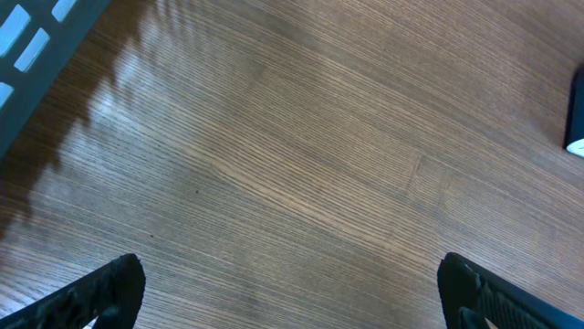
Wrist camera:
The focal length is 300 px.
(1) camera to the spot at pixel [240, 20] distance pls
Solution: About 25.0cm.
(2) How far away from the viewer does the spot at pixel [402, 115] sit?
Solution: About 27.6cm.
(3) camera distance: the spot at pixel [420, 153] less than the spot at pixel [443, 277]?
Solution: No.
(4) Let me know the depth of the spot at pixel [267, 64].
Solution: About 25.1cm.
(5) How far apart, point to point, are the spot at pixel [267, 64] and the spot at pixel [402, 115]?
Solution: About 13.2cm.
(6) Distance of the spot at pixel [413, 210] from the lens?
Solution: About 26.7cm.
(7) Is the spot at pixel [254, 24] at less than 10cm from the camera?
Solution: No.
